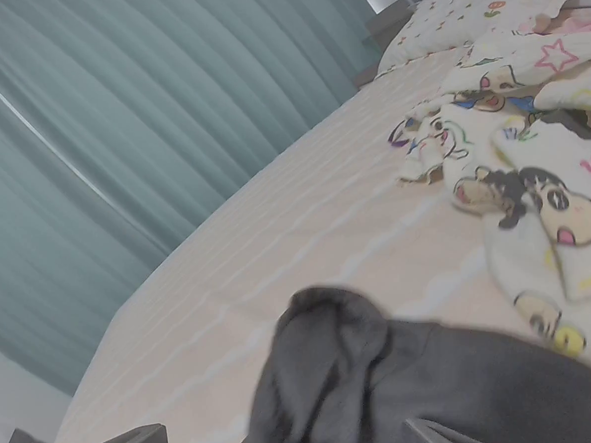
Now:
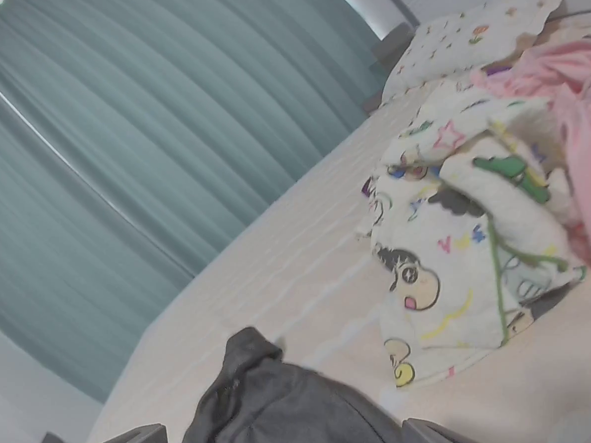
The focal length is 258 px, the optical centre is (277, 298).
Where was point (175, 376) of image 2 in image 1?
[154, 364]
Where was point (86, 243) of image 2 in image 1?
[51, 219]
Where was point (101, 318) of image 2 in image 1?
[68, 302]
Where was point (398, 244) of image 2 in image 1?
[526, 163]
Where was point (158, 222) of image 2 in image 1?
[130, 195]
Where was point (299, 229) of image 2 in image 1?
[306, 188]
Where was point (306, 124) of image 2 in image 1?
[295, 94]
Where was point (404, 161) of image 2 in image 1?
[484, 85]
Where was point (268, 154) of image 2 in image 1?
[253, 124]
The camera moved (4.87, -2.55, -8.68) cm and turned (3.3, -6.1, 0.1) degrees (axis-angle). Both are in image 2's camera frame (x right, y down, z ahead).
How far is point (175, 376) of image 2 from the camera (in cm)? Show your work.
In image 1: (154, 364)
Lens distortion: too large to triangulate
Depth by eye ≈ 45.7 cm
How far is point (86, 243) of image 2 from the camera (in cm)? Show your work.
In image 1: (51, 219)
Lens distortion: too large to triangulate
Depth by eye ≈ 133.9 cm
